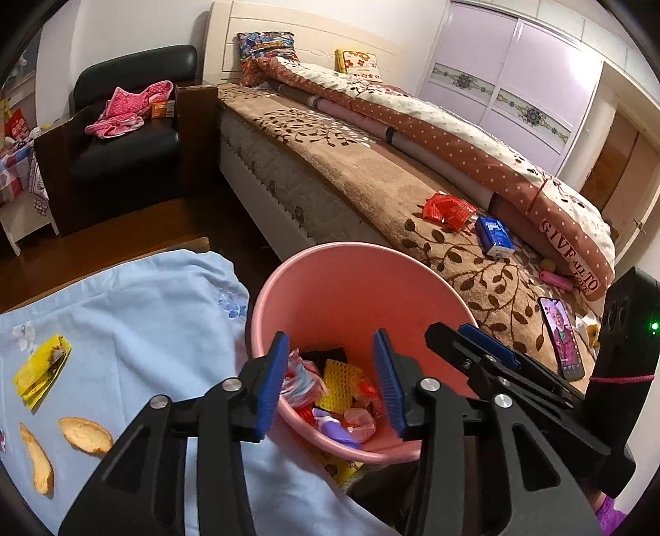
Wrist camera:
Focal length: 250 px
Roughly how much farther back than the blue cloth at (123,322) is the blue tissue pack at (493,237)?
around 6.9 inches

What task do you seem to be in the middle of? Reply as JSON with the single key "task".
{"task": "picking up litter and putting it in a bin"}

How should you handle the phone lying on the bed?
Grip it gently, avoid pressing the screen

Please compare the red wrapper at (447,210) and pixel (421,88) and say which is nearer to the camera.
the red wrapper at (447,210)

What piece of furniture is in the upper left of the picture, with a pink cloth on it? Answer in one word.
Armchair

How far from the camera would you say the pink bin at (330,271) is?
around 11.0 inches

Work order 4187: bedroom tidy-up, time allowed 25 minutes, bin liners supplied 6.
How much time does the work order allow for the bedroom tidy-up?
25 minutes

